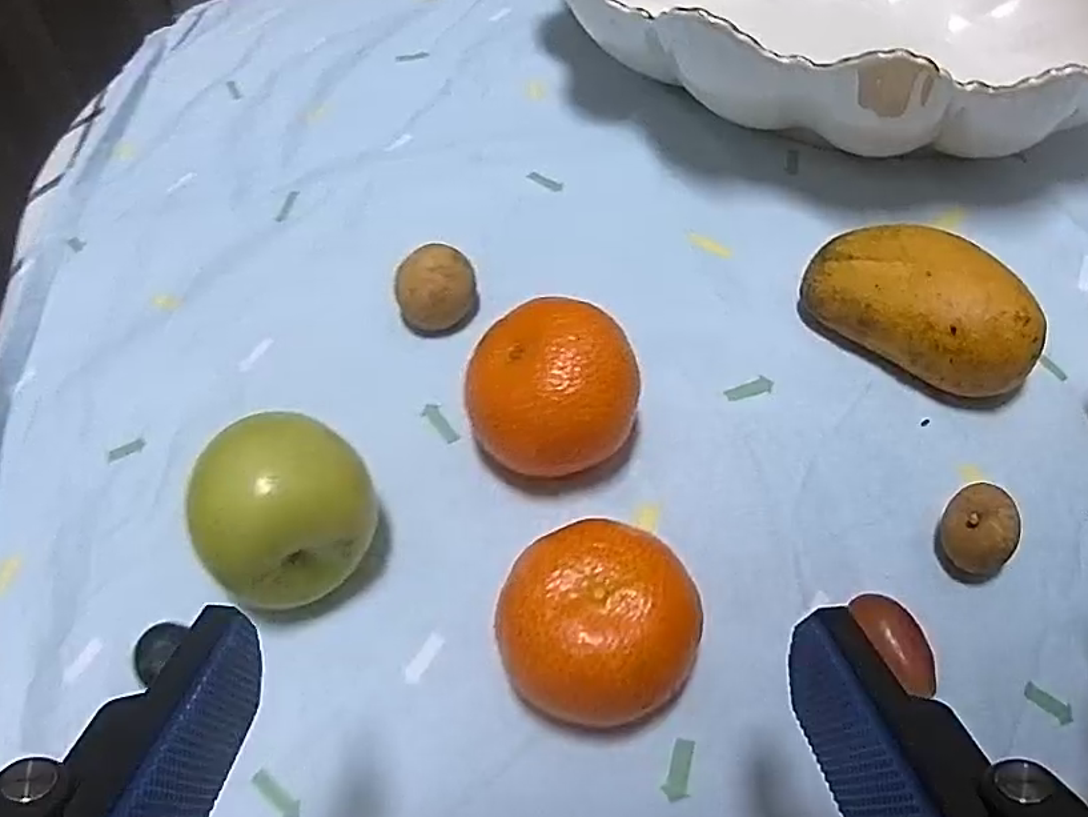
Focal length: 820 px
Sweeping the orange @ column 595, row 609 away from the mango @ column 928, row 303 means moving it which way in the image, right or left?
left
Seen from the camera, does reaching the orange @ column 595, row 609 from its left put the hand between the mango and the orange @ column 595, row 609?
no
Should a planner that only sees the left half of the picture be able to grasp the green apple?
yes
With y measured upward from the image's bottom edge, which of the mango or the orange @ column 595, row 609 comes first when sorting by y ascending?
the orange
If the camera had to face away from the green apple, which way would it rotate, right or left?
right
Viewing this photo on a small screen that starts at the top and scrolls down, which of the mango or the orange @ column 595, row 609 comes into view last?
the orange
